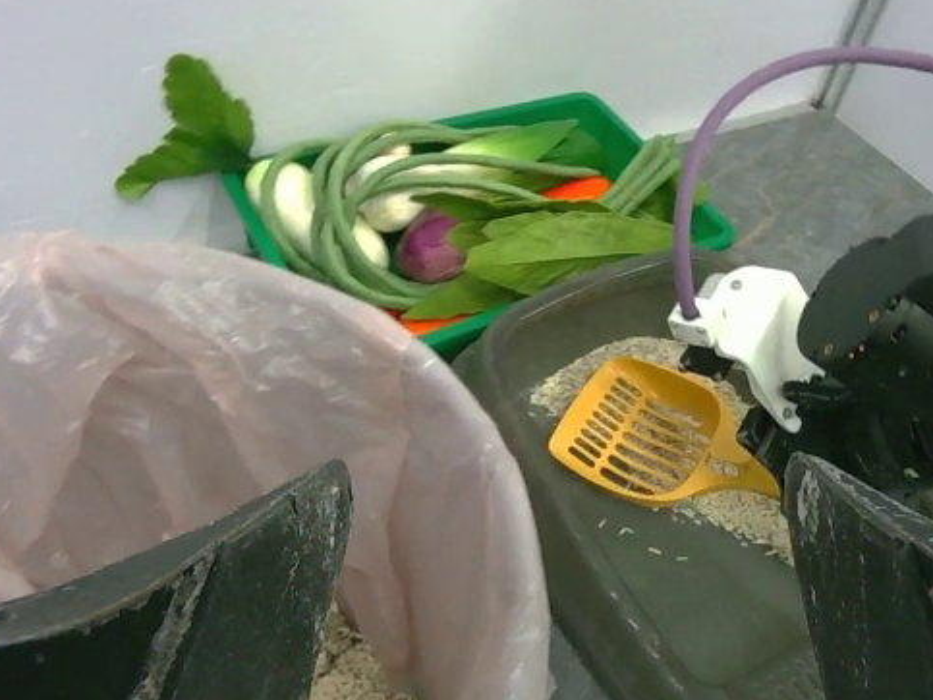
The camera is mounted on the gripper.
Input: To tap the yellow slotted scoop near (648, 434) on the edge farthest from the gripper, which edge should the gripper aim for, right or left as seen by the camera?
Output: Right
Input: The litter box near (694, 642) sits toward which compass direction, east or west, if this photo was taken with the camera level and looking north?
Output: East
